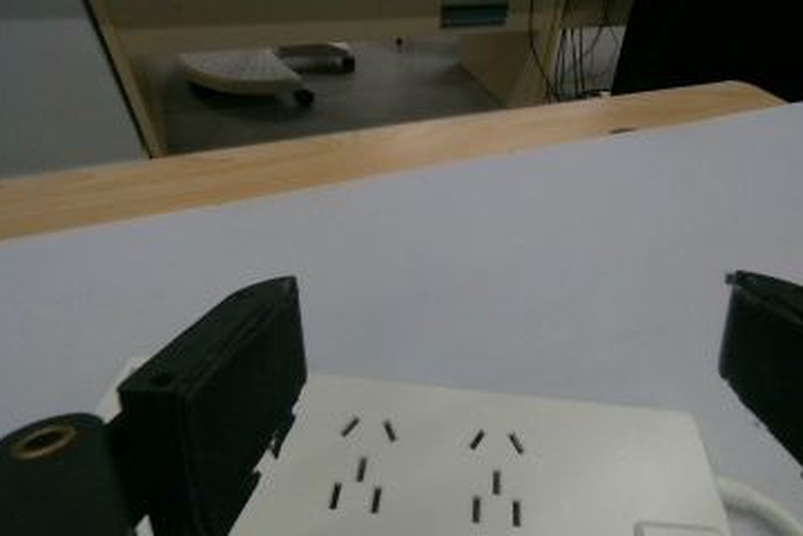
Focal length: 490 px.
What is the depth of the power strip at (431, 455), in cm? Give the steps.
Actual size ≈ 14.6 cm
Edges: (282, 455), (703, 455)
Apparent size = 703 − 282 = 421 px
Depth = focal length × actual size / apparent size = 490 × 14.6 / 421 = 17.0 cm
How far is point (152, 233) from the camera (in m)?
0.260
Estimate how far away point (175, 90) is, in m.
1.669
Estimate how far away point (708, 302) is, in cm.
26.4
